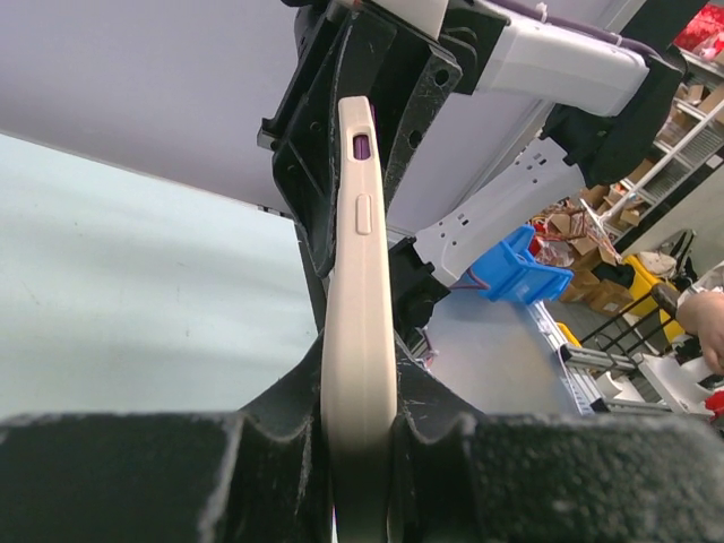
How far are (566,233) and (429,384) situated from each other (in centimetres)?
399.7

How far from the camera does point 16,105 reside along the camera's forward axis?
0.58 metres

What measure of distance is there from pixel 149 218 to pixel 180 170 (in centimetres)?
17.8

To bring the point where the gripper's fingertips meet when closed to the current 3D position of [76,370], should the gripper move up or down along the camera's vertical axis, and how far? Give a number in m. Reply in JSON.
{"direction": "down", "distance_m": 0.065}

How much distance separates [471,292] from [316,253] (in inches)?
28.04

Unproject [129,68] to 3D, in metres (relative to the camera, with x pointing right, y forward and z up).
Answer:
(-0.321, 0.594, 0.280)

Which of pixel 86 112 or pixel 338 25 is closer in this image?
pixel 338 25

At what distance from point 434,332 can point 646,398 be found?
56.6 cm

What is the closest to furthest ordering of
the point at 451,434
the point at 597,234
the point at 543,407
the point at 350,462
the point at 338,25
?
the point at 451,434
the point at 350,462
the point at 338,25
the point at 543,407
the point at 597,234

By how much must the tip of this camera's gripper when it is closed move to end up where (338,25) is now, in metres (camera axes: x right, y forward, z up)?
(-0.011, 0.065, 0.139)

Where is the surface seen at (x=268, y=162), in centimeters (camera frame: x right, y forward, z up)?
(-16.5, 74.8, 19.1)

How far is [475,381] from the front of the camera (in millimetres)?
677

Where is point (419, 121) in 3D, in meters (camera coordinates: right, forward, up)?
(0.028, 0.233, 0.081)

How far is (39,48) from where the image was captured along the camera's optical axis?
21.67 inches

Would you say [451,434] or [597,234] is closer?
[451,434]

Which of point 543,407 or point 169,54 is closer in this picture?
point 169,54

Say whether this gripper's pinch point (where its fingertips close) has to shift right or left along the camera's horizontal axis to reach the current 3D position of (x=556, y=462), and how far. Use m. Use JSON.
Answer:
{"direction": "right", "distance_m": 0.016}

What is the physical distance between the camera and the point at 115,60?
0.58 metres

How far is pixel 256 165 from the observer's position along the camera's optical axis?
2.450ft

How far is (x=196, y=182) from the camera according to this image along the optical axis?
73.2cm

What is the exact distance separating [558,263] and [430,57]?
3.69 m

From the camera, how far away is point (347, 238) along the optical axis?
9.3cm

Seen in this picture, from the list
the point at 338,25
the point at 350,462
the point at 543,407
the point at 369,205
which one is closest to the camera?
the point at 350,462

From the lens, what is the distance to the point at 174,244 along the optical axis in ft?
1.82

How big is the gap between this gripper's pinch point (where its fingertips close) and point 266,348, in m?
0.39

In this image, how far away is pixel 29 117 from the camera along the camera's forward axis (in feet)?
1.96

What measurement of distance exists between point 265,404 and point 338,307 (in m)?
0.02
